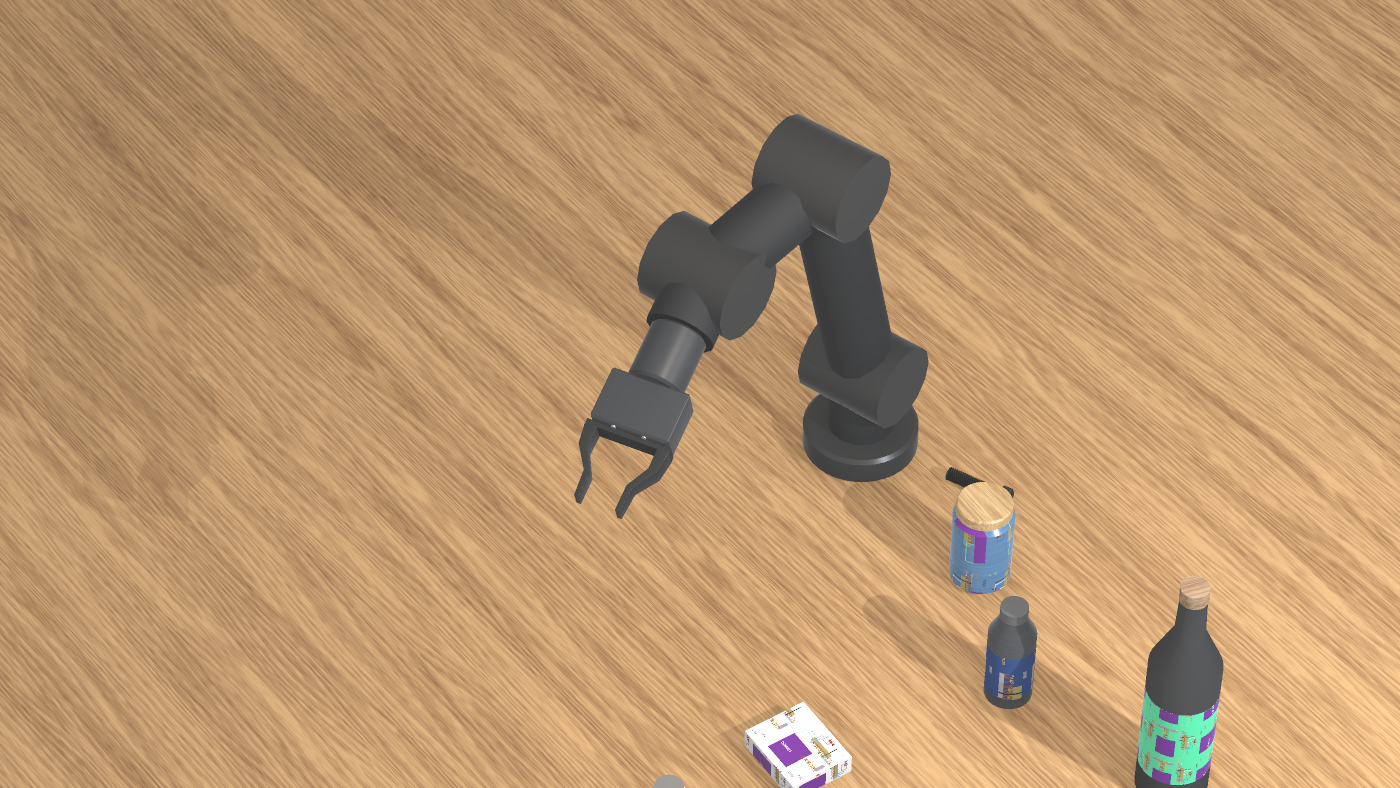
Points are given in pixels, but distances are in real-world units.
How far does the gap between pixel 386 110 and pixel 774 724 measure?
3.539 feet

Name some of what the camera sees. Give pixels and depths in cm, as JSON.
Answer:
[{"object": "jar", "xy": [982, 538], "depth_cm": 472.2}, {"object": "bottle", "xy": [1181, 698], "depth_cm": 446.1}]

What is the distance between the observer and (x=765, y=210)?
453.0cm

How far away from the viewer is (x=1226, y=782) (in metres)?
4.612

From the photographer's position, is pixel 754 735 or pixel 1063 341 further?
pixel 1063 341

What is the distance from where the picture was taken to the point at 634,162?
5.269m

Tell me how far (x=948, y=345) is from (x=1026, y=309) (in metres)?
0.109

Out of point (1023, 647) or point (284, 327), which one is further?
point (284, 327)

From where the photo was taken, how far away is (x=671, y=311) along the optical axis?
451.6cm

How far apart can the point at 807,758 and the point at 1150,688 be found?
370 millimetres

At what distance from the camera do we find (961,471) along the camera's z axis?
16.064 ft

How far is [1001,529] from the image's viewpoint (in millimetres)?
4725

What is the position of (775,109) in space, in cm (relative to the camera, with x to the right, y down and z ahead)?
(9.1, -34.1, 533.6)

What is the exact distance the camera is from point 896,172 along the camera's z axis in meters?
5.259

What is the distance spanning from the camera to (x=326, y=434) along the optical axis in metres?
4.956

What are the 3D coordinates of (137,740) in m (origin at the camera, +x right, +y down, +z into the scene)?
(-0.587, 0.362, 4.645)

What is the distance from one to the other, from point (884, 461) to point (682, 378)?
1.466 ft
